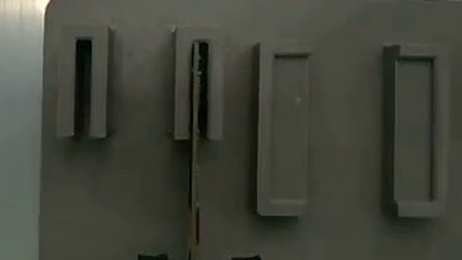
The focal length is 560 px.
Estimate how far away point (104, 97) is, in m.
0.176
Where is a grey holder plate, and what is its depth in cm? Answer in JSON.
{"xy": [356, 169], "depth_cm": 19.6}
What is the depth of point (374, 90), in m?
0.197
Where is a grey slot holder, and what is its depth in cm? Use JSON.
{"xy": [415, 70], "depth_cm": 19.1}
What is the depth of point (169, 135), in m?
0.195
